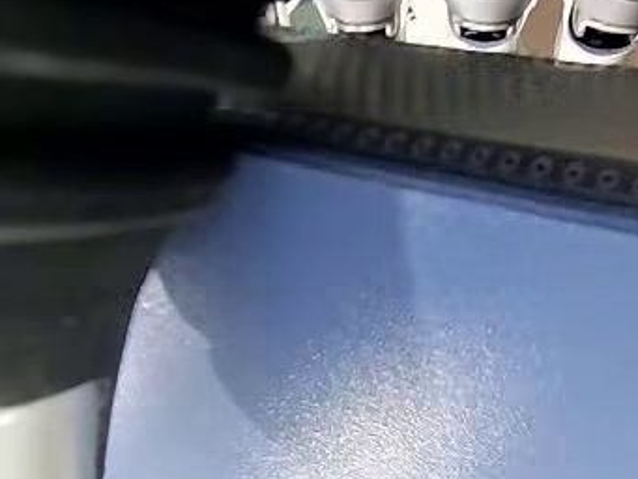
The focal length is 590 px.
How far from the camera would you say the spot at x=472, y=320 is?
I'd estimate 8.4 centimeters.
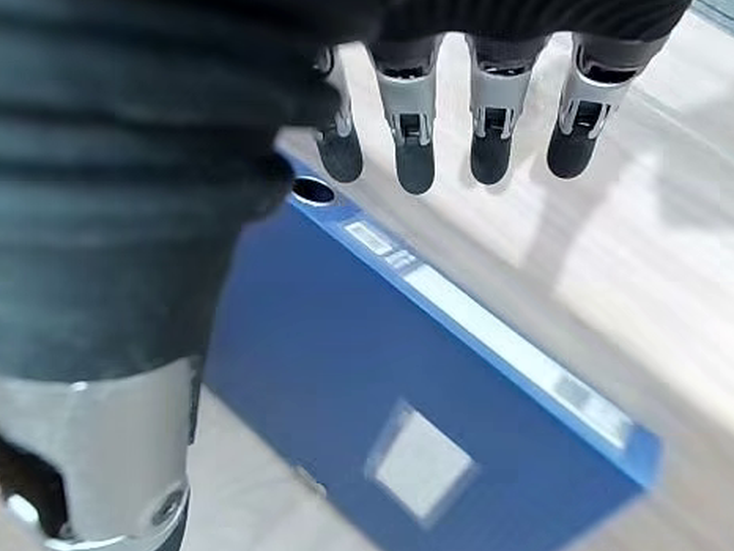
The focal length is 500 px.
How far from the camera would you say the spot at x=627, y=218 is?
I'd estimate 23.4 centimeters.
